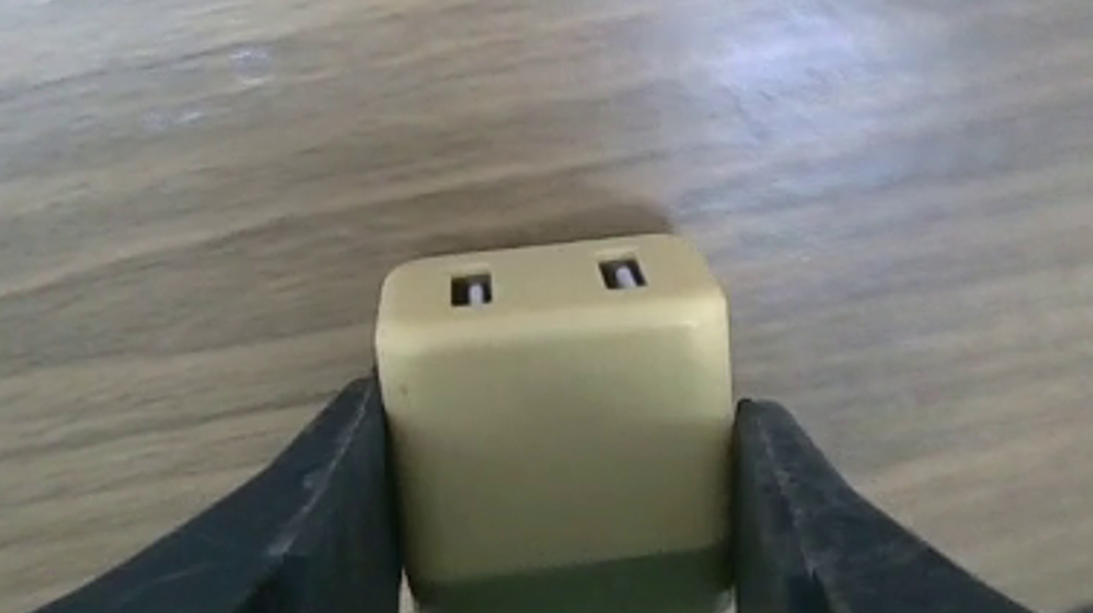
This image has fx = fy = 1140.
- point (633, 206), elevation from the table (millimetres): 0
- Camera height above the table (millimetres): 137
